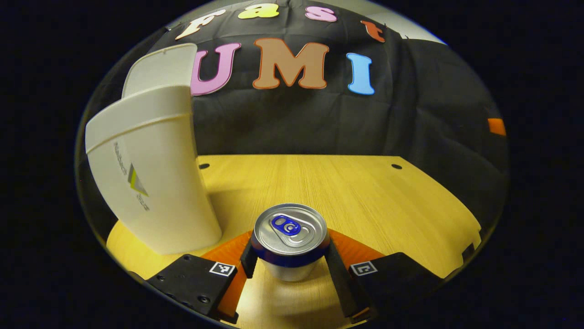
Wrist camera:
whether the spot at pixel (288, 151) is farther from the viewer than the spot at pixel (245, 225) yes
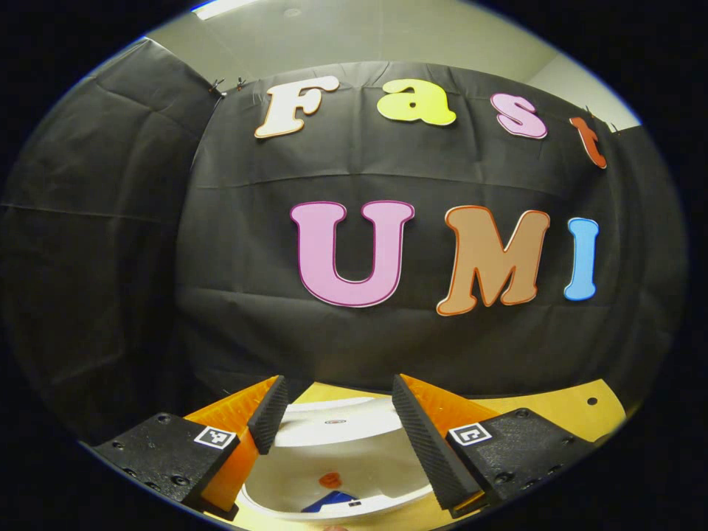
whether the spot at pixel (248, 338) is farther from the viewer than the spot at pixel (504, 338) yes
